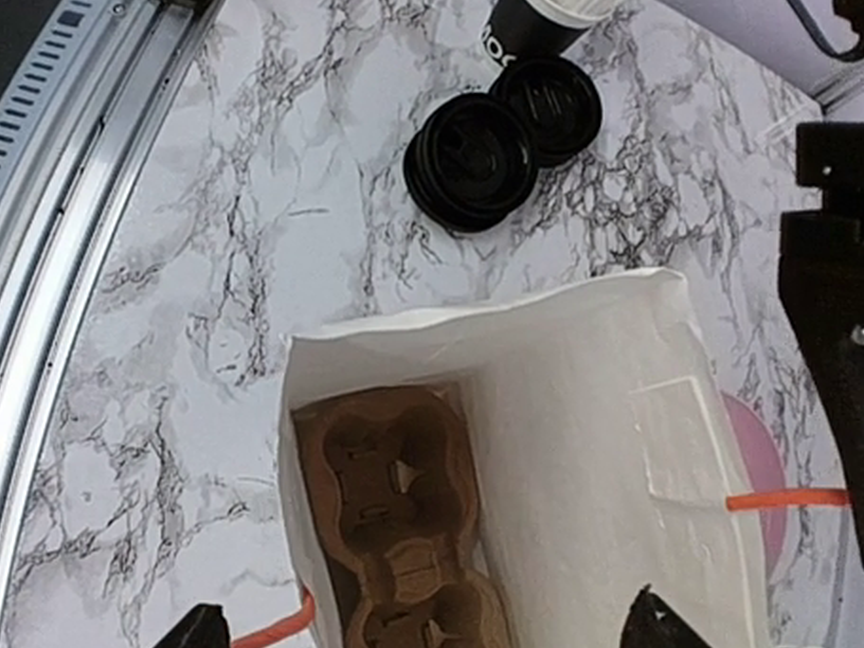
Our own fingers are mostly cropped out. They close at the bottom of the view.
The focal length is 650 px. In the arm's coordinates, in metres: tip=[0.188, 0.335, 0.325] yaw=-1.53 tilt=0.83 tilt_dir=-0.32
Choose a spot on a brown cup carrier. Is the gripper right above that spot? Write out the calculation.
Brown cup carrier: pixel (387, 461)
Spot straight below the gripper: (241, 544)
Gap right in the picture ≈ 0.090 m
Gap up in the picture ≈ 0.054 m
Picture right, in the arm's axes = (cos(yaw), sin(yaw)) = (cos(-1.53), sin(-1.53)) = (0.041, -0.999)
Picture up, in the arm's axes = (-sin(yaw), cos(yaw)) = (0.999, 0.041)
Move = gap right × picture right + gap up × picture up = 0.090 × (0.041, -0.999) + 0.054 × (0.999, 0.041) = (0.058, -0.088) m
Goal = tip + move = (0.188, 0.335) + (0.058, -0.088) = (0.246, 0.247) m
Distance to move = √(0.058² + (-0.088)²) = 0.105 m
Lined up (within 0.02 m)? 0.105 ≥ 0.02, so no
